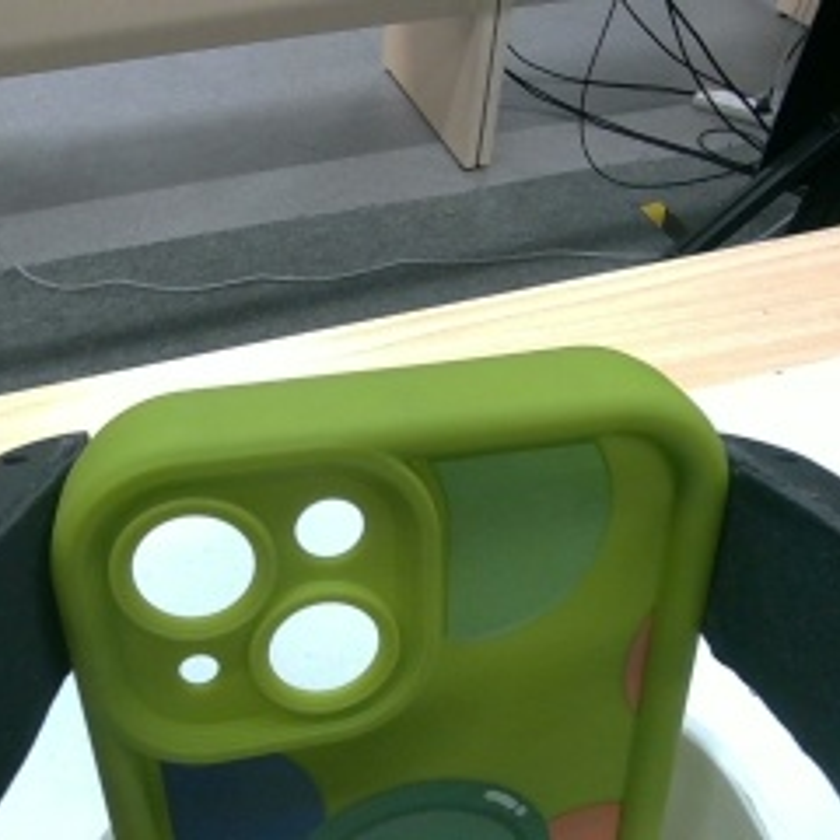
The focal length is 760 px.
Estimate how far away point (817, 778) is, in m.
0.196
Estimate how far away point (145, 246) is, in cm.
152.5
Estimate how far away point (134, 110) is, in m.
1.921
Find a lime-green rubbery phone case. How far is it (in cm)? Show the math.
Location: (383, 558)
Endpoints: (57, 595), (705, 595)
Size in pixels = 705 - 57 = 648 px
Real size: about 7.4 cm
Distance from the camera = focal length * real size / size in pixels = 760 * 7.4 / 648 = 8.7 cm
